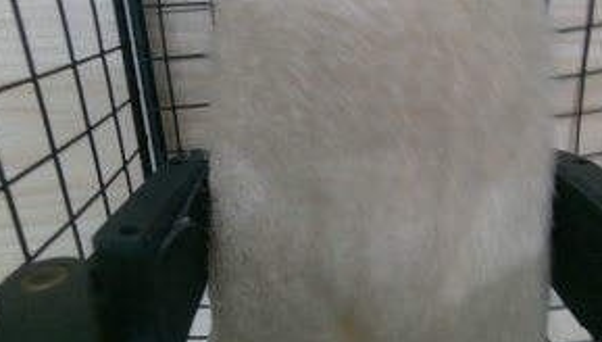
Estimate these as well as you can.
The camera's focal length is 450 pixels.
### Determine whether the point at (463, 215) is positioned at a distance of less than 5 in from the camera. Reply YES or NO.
YES

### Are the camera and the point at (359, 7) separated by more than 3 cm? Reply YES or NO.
YES

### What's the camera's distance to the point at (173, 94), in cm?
12.4 cm

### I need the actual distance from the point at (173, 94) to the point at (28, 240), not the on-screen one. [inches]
2.6 in

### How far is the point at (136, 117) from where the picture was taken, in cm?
12.5 cm

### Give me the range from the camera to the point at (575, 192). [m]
0.076 m

